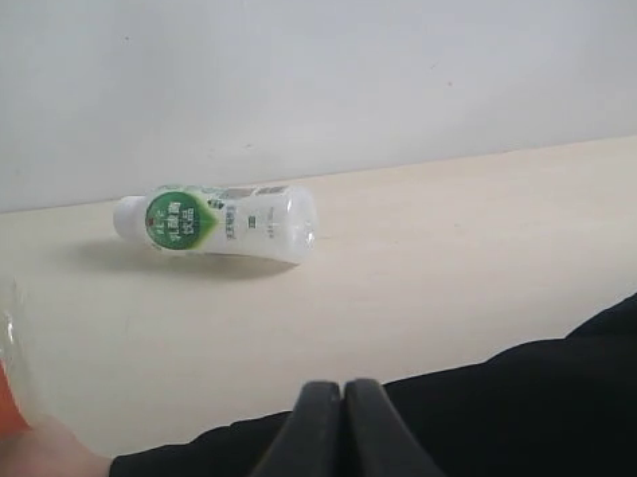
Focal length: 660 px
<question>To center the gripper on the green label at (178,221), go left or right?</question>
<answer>Left.</answer>
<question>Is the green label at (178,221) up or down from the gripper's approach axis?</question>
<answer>Down.</answer>
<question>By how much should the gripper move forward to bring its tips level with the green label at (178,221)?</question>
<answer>39.1 cm.</answer>
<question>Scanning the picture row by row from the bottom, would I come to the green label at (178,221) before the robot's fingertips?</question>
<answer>No.</answer>
